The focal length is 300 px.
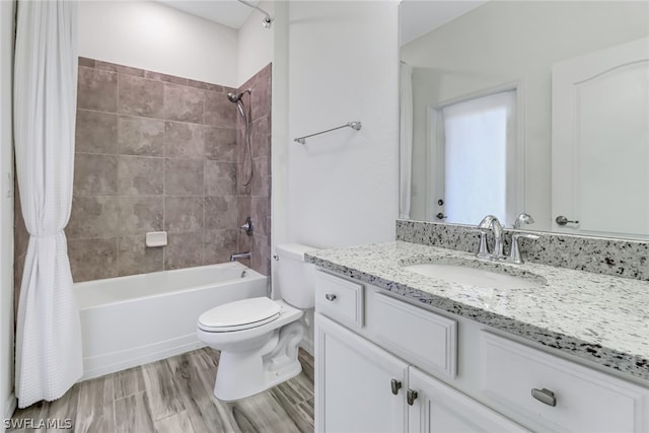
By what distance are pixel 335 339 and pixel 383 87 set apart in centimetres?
119

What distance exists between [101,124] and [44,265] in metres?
1.29

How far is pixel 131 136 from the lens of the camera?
2461 mm

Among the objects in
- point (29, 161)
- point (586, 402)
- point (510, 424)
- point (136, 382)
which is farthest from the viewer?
point (136, 382)

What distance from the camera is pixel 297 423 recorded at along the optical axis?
1458 millimetres

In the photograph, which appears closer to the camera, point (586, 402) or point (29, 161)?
point (586, 402)

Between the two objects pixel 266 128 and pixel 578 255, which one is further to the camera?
pixel 266 128

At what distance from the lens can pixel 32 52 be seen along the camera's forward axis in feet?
4.98

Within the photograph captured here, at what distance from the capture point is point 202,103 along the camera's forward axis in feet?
9.07

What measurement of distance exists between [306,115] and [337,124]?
0.38m

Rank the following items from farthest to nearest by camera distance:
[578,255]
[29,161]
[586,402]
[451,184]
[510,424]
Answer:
[29,161], [451,184], [578,255], [510,424], [586,402]

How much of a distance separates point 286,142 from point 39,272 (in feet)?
5.45

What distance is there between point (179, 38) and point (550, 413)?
3.31m

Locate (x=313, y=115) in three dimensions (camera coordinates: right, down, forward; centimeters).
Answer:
(-7, -68, 202)

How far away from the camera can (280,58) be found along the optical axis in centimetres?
229

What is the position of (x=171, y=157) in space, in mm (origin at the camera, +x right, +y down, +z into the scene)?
(-1344, -518, 2637)

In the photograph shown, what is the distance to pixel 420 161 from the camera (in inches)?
53.2

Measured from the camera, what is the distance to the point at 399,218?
4.67ft

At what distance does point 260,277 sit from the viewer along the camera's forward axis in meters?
2.52

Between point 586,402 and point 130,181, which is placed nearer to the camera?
point 586,402

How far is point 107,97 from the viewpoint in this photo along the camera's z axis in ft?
7.73

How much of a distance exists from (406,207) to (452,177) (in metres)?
0.25

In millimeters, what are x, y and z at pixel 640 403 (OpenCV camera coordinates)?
(443, 262, 420)
